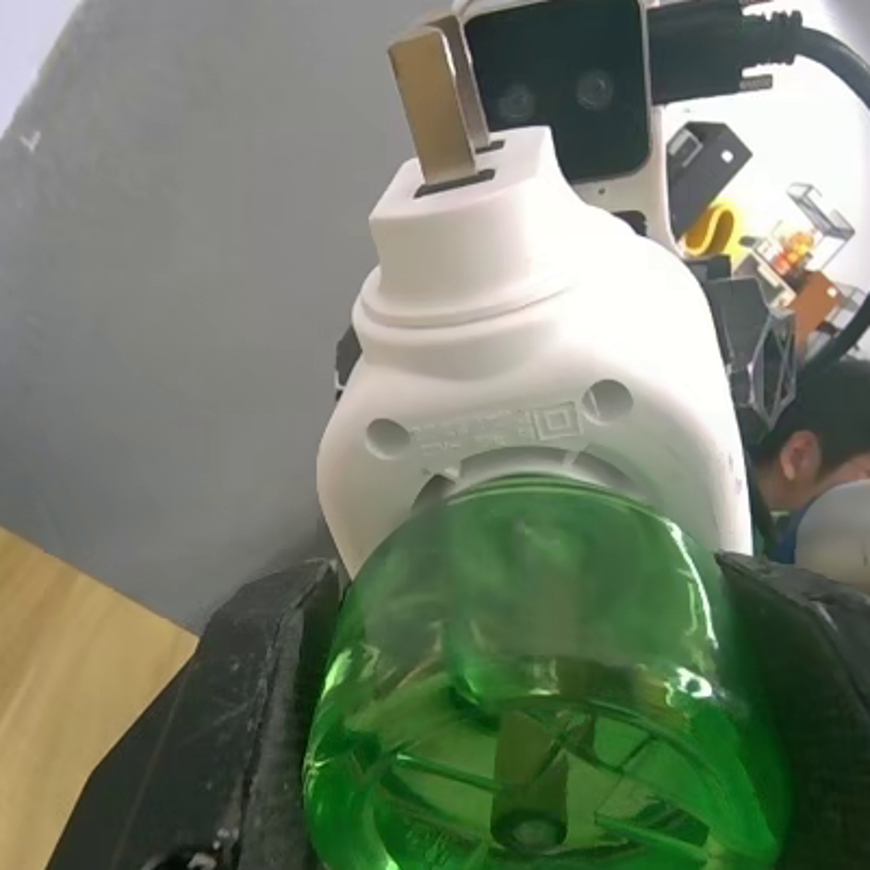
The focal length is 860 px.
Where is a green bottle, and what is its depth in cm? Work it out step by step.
Location: (545, 773)
Edge pixels: (306, 789), (750, 661)
Size in the image = sqrt((750 - 306)^2 + (789 - 661)^2) = 462 px
Real size: about 4.3 cm
Distance from the camera = focal length * real size / size in the image = 860 * 4.3 / 462 = 8.0 cm
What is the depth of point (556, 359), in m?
0.10
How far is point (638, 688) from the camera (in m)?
0.07
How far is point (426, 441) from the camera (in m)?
0.10
